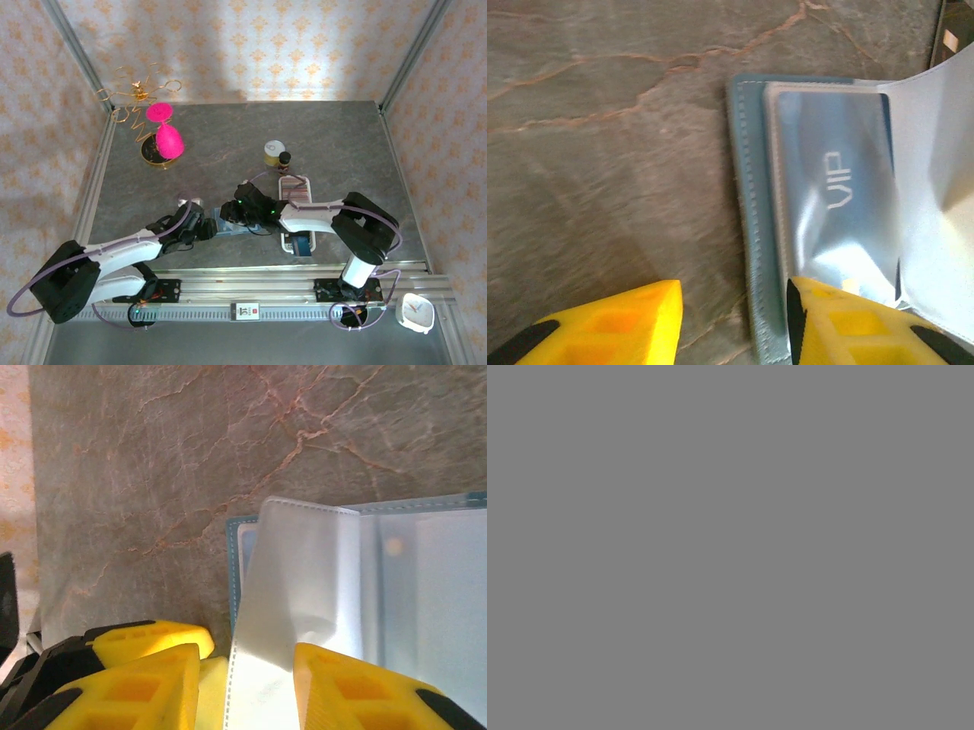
What's the camera depth reading for the blue credit card marked VIP @ (837,191)? Round it. Tell me briefly.
Somewhere near 11 centimeters.
Range to the surface at (501,335)? Round it. Answer in a sentence.
It's 8 centimeters away.
What depth does the camera see the surface at (783,321) at? Round it. Tell me briefly.
Maybe 11 centimeters.
In this picture, how far from the camera is the surface at (917,329)? Round it. Tell me briefly.
Approximately 6 centimeters.
